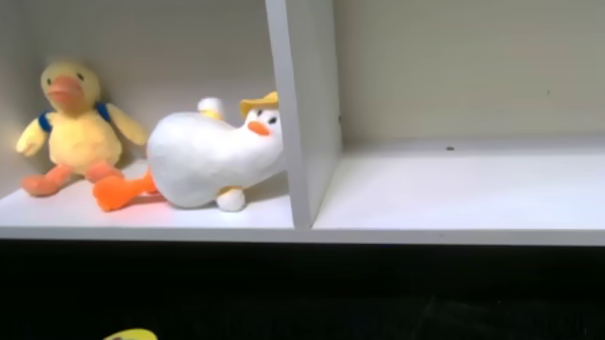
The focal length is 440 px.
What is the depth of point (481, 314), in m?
0.352
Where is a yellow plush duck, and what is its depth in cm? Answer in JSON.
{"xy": [76, 130], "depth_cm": 41.6}
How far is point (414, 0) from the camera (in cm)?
40.6
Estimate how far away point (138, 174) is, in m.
0.429
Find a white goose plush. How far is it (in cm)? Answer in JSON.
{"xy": [211, 159], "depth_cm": 33.3}
